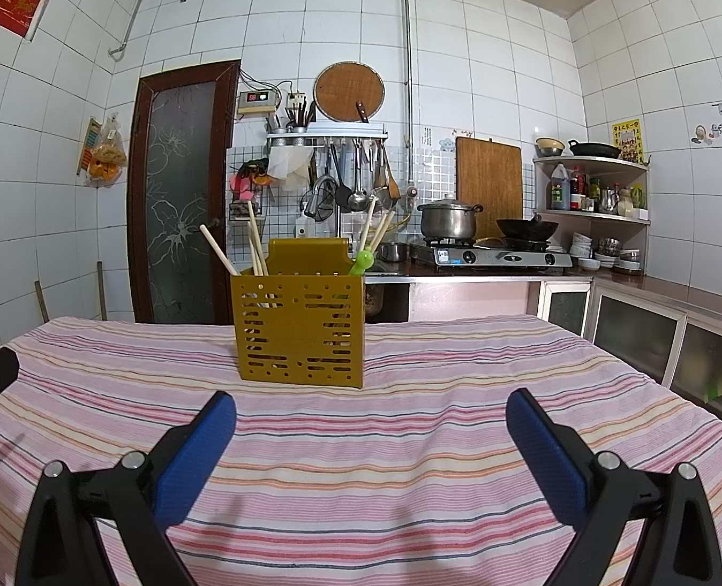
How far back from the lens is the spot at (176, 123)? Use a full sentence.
In camera coordinates, the spot at (176, 123) has a depth of 1.44 m.
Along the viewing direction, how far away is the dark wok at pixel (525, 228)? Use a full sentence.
The distance between the lens and the dark wok at pixel (525, 228) is 1.36 m.
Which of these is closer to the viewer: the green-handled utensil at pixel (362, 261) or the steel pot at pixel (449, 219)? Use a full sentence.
Measured from the camera, the closer of the green-handled utensil at pixel (362, 261) and the steel pot at pixel (449, 219) is the green-handled utensil.
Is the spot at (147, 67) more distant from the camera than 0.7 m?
yes
